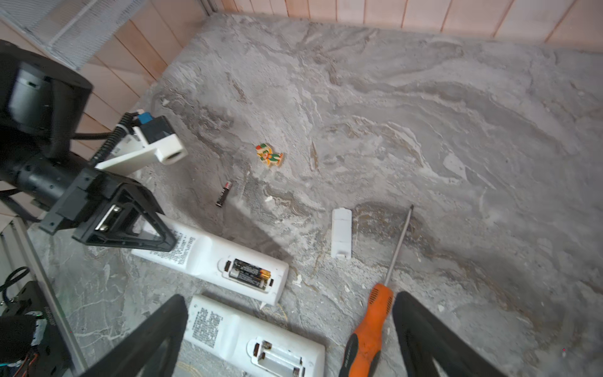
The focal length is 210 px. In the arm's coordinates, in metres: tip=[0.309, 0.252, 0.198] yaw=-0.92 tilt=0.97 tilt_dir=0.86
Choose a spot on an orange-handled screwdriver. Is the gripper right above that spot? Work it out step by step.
Orange-handled screwdriver: pixel (372, 326)
Spot straight below the gripper: (329, 302)
Offset right in the image ≈ 0.043 m
Offset up in the image ≈ -0.021 m
Image right, in the arm's axes = (cos(yaw), sin(yaw)) = (cos(-0.92), sin(-0.92)) = (0.606, -0.796)
Image up, in the arm's axes = (-sin(yaw), cos(yaw)) = (0.796, 0.606)
Move = offset right × image right + offset up × image up = 0.043 × (0.606, -0.796) + (-0.021) × (0.796, 0.606) = (0.009, -0.047) m
Goal = tip + move = (0.309, 0.252) + (0.009, -0.047) = (0.318, 0.205) m
Length of the move = √(0.009² + (-0.047)²) = 0.048 m
Lined up (within 0.02 m)? 0.048 ≥ 0.02, so no
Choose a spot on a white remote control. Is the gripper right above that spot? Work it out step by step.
White remote control: pixel (202, 251)
Spot straight below the gripper: (329, 302)
Offset right in the image ≈ -0.137 m
Offset up in the image ≈ 0.051 m
Image right, in the arm's axes = (cos(yaw), sin(yaw)) = (cos(-0.92), sin(-0.92)) = (0.606, -0.796)
Image up, in the arm's axes = (-sin(yaw), cos(yaw)) = (0.796, 0.606)
Move = offset right × image right + offset up × image up = -0.137 × (0.606, -0.796) + 0.051 × (0.796, 0.606) = (-0.042, 0.140) m
Goal = tip + move = (0.309, 0.252) + (-0.042, 0.140) = (0.267, 0.392) m
Length of the move = √((-0.042)² + 0.140²) = 0.146 m
Lined up (within 0.02 m)? 0.146 ≥ 0.02, so no
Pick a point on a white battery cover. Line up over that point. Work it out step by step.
White battery cover: pixel (341, 233)
Spot straight below the gripper: (329, 302)
Offset right in the image ≈ 0.023 m
Offset up in the image ≈ 0.073 m
Image right, in the arm's axes = (cos(yaw), sin(yaw)) = (cos(-0.92), sin(-0.92)) = (0.606, -0.796)
Image up, in the arm's axes = (-sin(yaw), cos(yaw)) = (0.796, 0.606)
Move = offset right × image right + offset up × image up = 0.023 × (0.606, -0.796) + 0.073 × (0.796, 0.606) = (0.072, 0.026) m
Goal = tip + move = (0.309, 0.252) + (0.072, 0.026) = (0.381, 0.278) m
Length of the move = √(0.072² + 0.026²) = 0.077 m
Lined up already (within 0.02 m)? 0.077 ≥ 0.02, so no
